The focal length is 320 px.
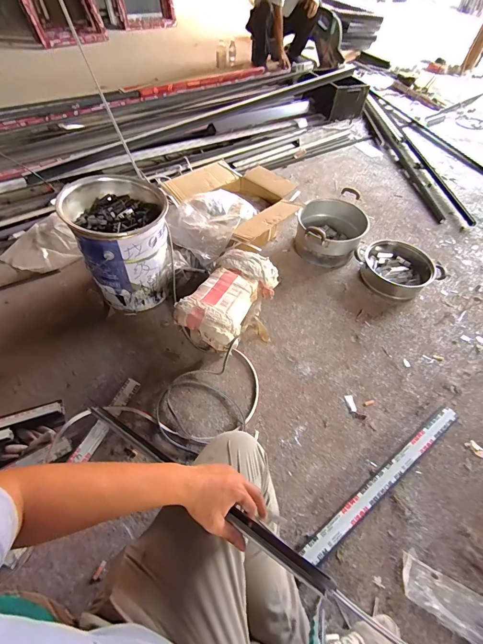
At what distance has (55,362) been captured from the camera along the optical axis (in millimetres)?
1030

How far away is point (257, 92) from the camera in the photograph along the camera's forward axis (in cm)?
232.9

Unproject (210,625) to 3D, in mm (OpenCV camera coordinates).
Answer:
(-44, 433, 452)

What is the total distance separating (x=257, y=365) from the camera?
3.483 feet

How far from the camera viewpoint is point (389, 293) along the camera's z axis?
1.275 meters

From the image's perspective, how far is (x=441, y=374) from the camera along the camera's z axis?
3.538 ft

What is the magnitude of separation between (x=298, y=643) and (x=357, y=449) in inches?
18.25

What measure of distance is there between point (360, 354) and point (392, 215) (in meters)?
0.931

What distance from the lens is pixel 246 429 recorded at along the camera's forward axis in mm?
932

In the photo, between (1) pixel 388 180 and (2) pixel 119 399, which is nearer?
(2) pixel 119 399

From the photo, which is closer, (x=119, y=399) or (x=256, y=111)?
(x=119, y=399)

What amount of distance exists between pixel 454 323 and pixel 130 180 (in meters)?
1.292

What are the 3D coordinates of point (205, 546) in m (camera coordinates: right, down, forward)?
(-0.059, 0.365, 0.514)

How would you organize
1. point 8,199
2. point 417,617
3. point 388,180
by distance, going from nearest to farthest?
1. point 417,617
2. point 8,199
3. point 388,180

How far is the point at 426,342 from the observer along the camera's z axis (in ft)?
3.799

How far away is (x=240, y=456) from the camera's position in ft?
2.079

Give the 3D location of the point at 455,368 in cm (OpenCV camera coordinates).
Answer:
(74.0, 16.2, 109.7)

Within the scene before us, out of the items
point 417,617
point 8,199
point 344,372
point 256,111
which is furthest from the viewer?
point 256,111

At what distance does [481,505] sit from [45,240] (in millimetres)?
1765

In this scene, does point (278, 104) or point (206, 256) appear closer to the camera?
point (206, 256)

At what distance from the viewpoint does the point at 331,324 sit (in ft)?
3.892

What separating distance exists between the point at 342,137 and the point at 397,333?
5.367 feet

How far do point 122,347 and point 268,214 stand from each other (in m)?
0.742
